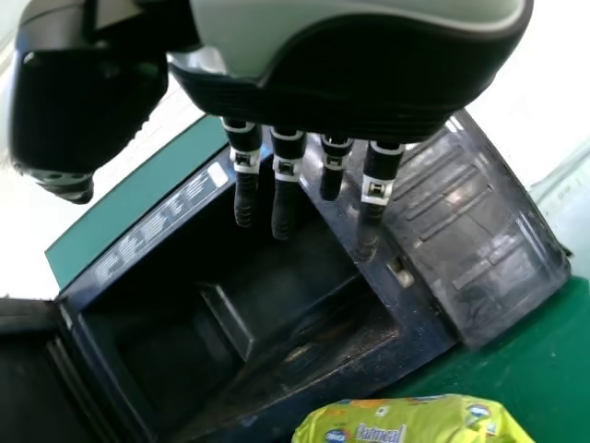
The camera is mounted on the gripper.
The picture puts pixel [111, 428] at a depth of 27 centimeters.
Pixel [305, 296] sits 57 centimeters from the camera.
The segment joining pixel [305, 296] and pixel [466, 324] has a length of 37 centimeters.
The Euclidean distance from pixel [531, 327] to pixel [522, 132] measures 60 centimeters.
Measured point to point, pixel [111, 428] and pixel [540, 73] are 104 centimeters apart.
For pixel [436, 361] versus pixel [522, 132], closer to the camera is pixel [436, 361].
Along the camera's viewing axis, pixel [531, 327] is 22 centimeters out.
